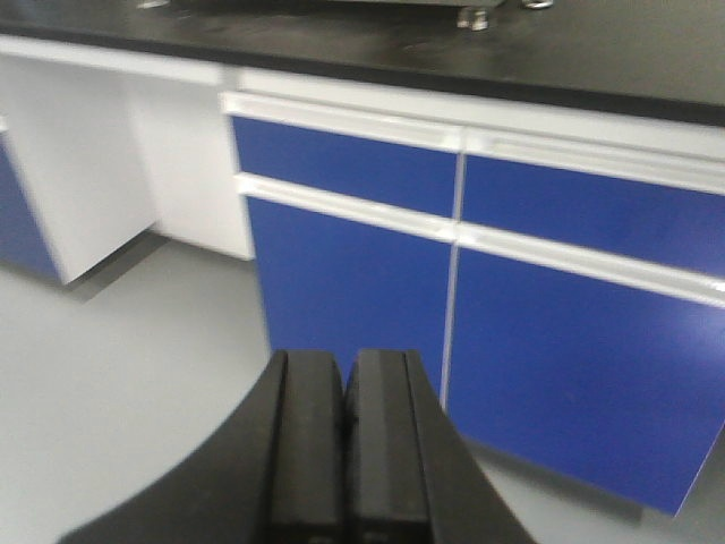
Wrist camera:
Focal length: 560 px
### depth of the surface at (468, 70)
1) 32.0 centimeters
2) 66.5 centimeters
2

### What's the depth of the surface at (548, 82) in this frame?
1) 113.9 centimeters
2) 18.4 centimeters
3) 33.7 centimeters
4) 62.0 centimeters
4

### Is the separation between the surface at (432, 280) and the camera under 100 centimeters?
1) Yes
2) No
1

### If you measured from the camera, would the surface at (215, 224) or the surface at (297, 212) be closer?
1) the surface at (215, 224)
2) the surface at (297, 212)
2

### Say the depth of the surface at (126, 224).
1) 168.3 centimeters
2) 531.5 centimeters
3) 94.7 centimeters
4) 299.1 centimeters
1

